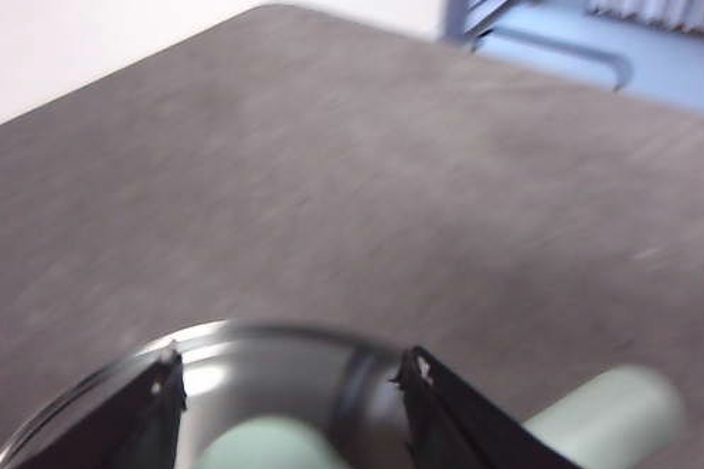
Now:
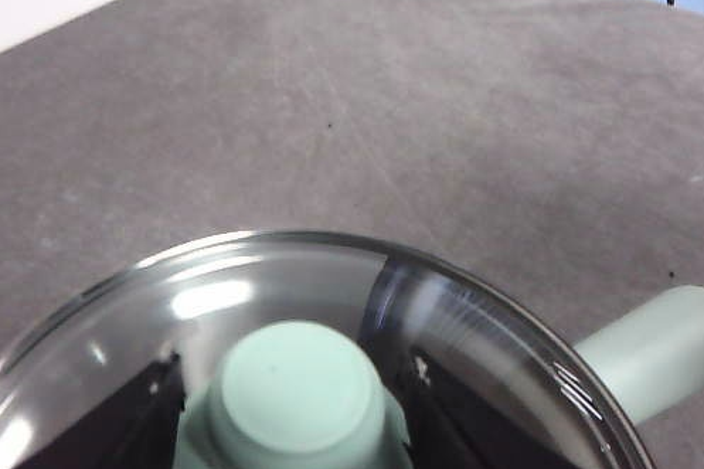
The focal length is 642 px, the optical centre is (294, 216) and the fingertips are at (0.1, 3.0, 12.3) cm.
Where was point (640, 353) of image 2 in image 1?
[582, 431]
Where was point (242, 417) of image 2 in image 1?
out of view
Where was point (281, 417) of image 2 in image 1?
out of view
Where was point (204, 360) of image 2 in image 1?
[189, 439]
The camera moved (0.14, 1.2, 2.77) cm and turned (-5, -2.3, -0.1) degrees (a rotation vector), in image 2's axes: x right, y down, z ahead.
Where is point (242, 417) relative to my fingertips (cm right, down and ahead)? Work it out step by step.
Match in image 1: out of view, so can't triangulate
Estimated depth: about 10.7 cm
Right of the camera = (x - centre x) * depth / focal length = (242 - 294) * 10.7 / 642 = -0.9 cm
Down from the camera = (y - centre y) * depth / focal length = (417 - 216) * 10.7 / 642 = 3.3 cm
From the fingertips = (right, down, depth) - fingertips = (-0.9, 3.3, 10.7) - (0.1, 3.0, 12.3) = (-1.0, 0.3, -1.6) cm
Between the fingers? yes
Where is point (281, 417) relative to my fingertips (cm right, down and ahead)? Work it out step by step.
Match in image 1: out of view, so can't triangulate
Estimated depth: about 10.7 cm
Right of the camera = (x - centre x) * depth / focal length = (281 - 294) * 10.7 / 642 = -0.2 cm
Down from the camera = (y - centre y) * depth / focal length = (417 - 216) * 10.7 / 642 = 3.3 cm
From the fingertips = (right, down, depth) - fingertips = (-0.2, 3.3, 10.7) - (0.1, 3.0, 12.3) = (-0.3, 0.3, -1.6) cm
Between the fingers? yes
